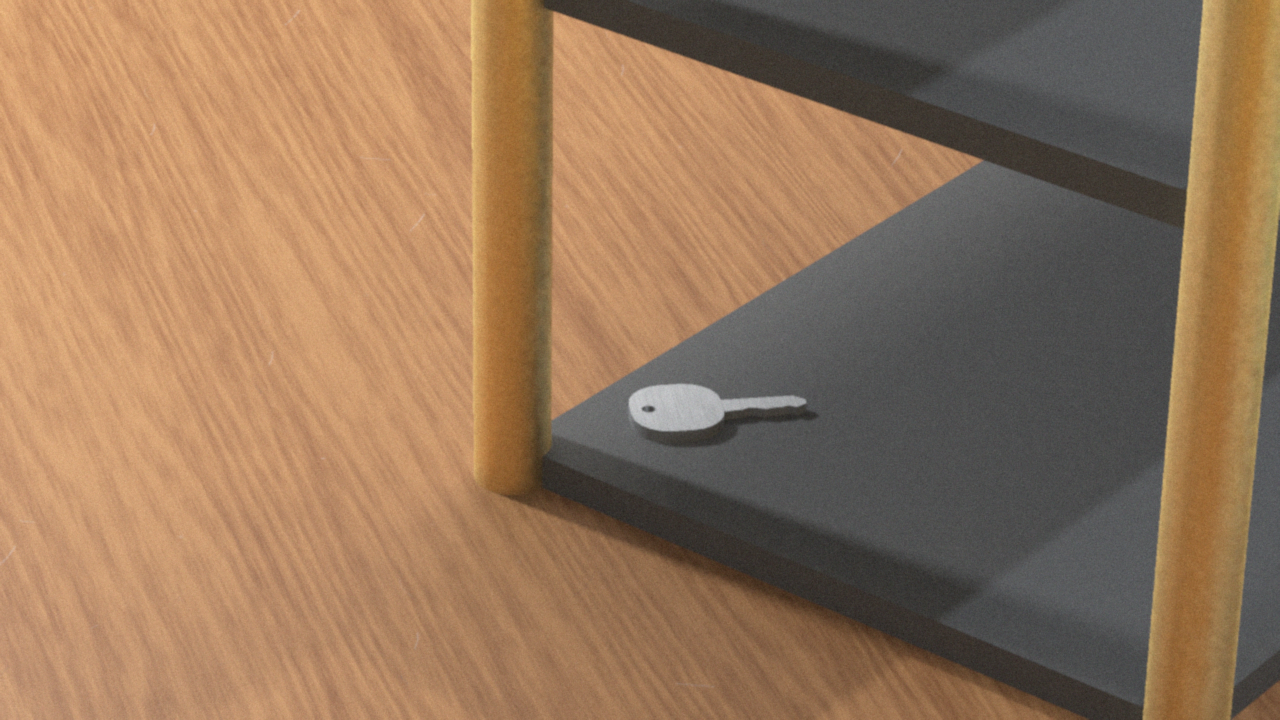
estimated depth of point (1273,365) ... 1.25 metres
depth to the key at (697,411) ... 1.21 metres
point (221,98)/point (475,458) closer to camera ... Point (475,458)
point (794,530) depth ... 1.17 metres
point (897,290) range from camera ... 1.29 metres
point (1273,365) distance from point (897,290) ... 0.12 metres
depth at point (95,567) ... 1.16 metres
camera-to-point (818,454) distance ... 1.20 metres
